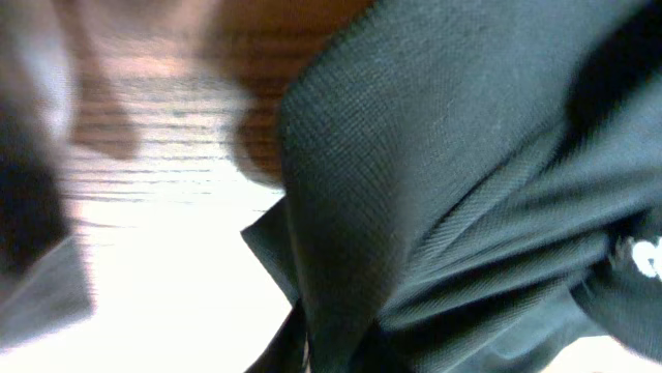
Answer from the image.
Point column 301, row 49 is at a depth of 9cm.
Point column 595, row 228 and point column 643, row 75 sit about 7cm from each other.
For point column 551, row 42 versus point column 564, row 175, closer to the camera is point column 551, row 42.
Point column 223, row 79 lies at roughly 9cm from the camera.
Point column 245, row 175 has a depth from the camera of 11cm.
Along the camera's viewing axis, point column 643, row 75 is 11cm out.
Measured in 3D, the distance from point column 223, row 79 to point column 551, row 42 is 10cm.
